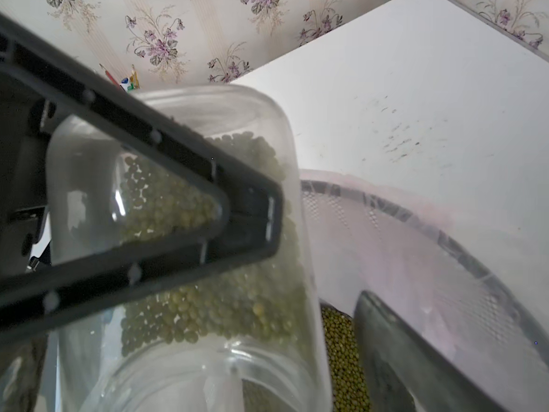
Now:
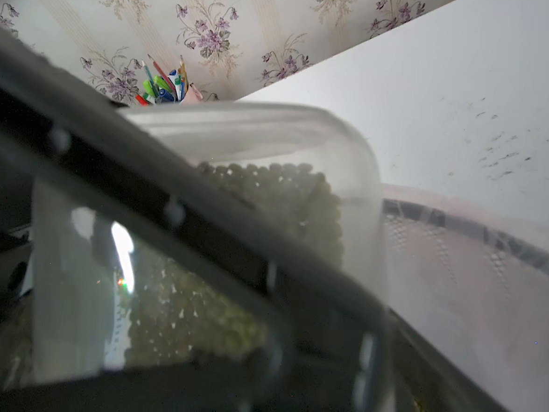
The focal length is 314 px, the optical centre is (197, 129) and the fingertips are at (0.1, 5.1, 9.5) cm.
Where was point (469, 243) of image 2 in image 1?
[356, 205]
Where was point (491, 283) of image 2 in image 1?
[371, 232]
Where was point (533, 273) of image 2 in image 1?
[391, 220]
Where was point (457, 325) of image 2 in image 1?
[358, 268]
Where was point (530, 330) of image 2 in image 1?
[394, 259]
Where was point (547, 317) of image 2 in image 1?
[401, 248]
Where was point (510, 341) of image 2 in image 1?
[385, 270]
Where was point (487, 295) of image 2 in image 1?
[370, 241]
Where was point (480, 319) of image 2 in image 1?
[369, 259]
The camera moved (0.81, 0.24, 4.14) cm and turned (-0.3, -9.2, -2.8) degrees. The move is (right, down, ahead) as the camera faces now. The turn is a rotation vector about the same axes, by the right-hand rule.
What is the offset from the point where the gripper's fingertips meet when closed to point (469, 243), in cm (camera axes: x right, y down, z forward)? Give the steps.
Same point in image 1: (356, 205)
Lens distortion: small
With the camera's turn undone = (356, 205) rotated by (0.3, 9.2, 2.8) degrees = (421, 221)
Disparity in x = 421 − 469 = -48 px
Pixels from centre = 421 − 197 = 224 px
Depth = (focal length × move right − pixels from centre × move ahead) ÷ disparity = (314 × 0.81 − 224 × 4.14) ÷ (-48) = (254.34 − 927.36) ÷ (-48) = -673.02 ÷ (-48) = 14.0 cm
Right of the camera ≈ 12.2 cm
Down from the camera ≈ 4.7 cm
From the fingertips = (right, down, depth) − fingertips = (12.2, 4.7, 14.0) − (0.1, 5.1, 9.5) = (12.1, -0.4, 4.5) cm
Would the fingertips close on that exact spot? no
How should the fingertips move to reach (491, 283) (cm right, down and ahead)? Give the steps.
Same point in image 1: (371, 232)
Lens distortion: small
With the camera's turn undone = (371, 232) rotated by (0.3, 9.2, 2.8) degrees = (437, 252)
Disparity in x = 437 − 491 = -54 px
Pixels from centre = 437 − 197 = 240 px
Depth = (focal length × move right − pixels from centre × move ahead) ÷ disparity = (314 × 0.81 − 240 × 4.14) ÷ (-54) = (254.34 − 993.6) ÷ (-54) = -739.26 ÷ (-54) = 13.7 cm
Right of the camera ≈ 12.8 cm
Down from the camera ≈ 6.3 cm
From the fingertips = (right, down, depth) − fingertips = (12.8, 6.3, 13.7) − (0.1, 5.1, 9.5) = (12.7, 1.2, 4.2) cm
Would the fingertips close on that exact spot? no
